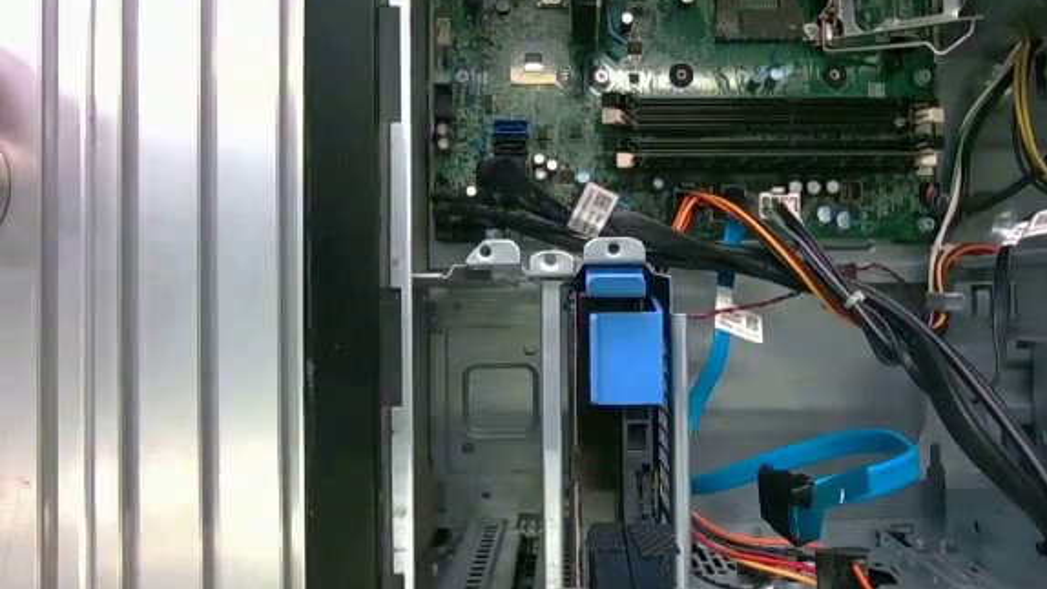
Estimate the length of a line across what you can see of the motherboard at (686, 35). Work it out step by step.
Real size ≈ 23.2 cm
Endpoints: (435, 34), (926, 37)
Apparent size = sqrt((926 - 435)^2 + (37 - 34)^2) = 491 px
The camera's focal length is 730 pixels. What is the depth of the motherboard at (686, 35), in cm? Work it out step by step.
Distance from the camera = focal length * real size / apparent size = 730 * 23.2 / 491 = 34.5 cm
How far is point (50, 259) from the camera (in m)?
0.359
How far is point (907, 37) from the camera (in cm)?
34.0
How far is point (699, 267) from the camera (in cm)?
29.6
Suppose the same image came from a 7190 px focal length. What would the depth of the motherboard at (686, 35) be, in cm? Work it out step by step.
Distance from the camera = focal length * real size / apparent size = 7190 * 23.2 / 491 = 339.7 cm
